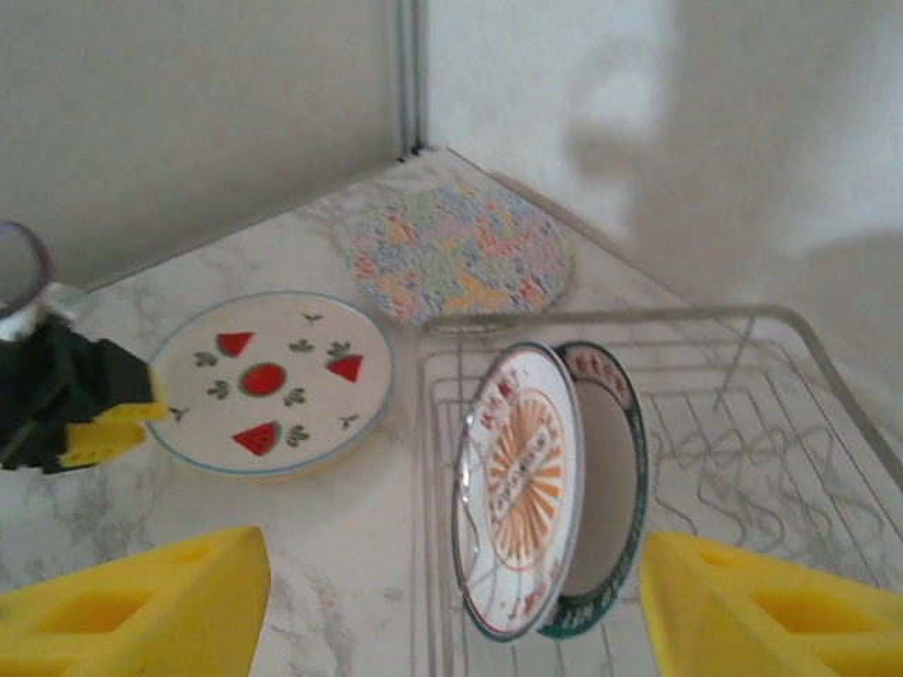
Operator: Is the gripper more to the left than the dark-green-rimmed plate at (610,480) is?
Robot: Yes
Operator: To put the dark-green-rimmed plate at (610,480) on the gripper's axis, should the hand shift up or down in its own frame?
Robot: Down
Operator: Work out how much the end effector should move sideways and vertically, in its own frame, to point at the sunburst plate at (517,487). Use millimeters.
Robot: 39 millimeters to the right and 161 millimeters down
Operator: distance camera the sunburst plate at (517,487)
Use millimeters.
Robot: 356 millimeters
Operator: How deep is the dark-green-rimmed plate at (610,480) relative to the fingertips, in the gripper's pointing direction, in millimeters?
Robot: 180 millimeters
